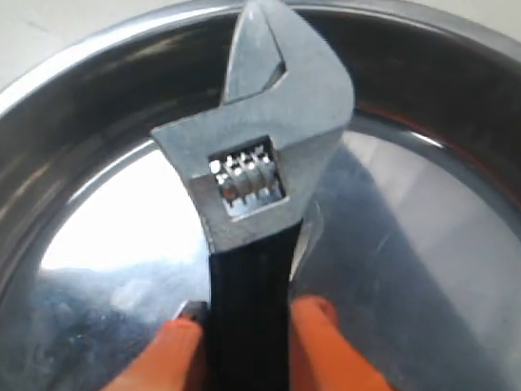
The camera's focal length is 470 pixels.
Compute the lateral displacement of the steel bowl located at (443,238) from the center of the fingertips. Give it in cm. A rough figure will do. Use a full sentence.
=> I need to move sideways to line up with the steel bowl located at (443,238), and the move is 6 cm right.
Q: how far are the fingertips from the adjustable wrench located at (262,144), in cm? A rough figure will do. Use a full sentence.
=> The gap from the gripper tips to the adjustable wrench located at (262,144) is around 5 cm.
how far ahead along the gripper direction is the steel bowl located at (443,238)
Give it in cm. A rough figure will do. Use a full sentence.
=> The approach-axis offset between the TCP and the steel bowl located at (443,238) is 2 cm.
